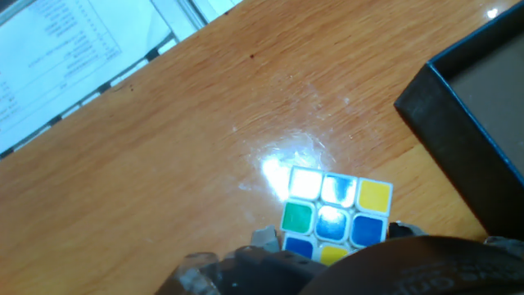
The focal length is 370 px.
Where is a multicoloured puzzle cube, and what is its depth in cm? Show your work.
Pixel: (337, 206)
Edge pixels: (283, 210), (387, 229)
Span in pixels = √((387 − 283)² + (229 − 210)²) = 106 px
Actual span ≈ 5.5 cm
Depth = focal length × actual span ÷ span in pixels = 370 × 5.5 ÷ 106 = 19.2 cm
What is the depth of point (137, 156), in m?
0.274
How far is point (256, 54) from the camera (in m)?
0.280
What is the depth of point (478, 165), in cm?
20.5
